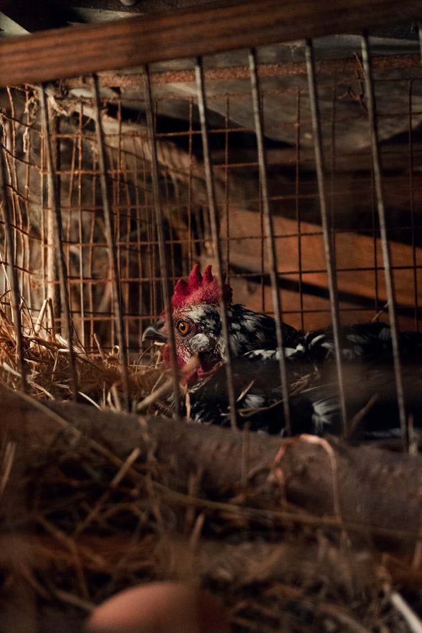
How broad is the rusted metal wire @ (383, 236)? [meters] Return JSON.
=> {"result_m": 0.006}
What's the real length of the rusted metal wire @ (383, 236), longest dimension? [meters] Return JSON.
=> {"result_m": 0.370}
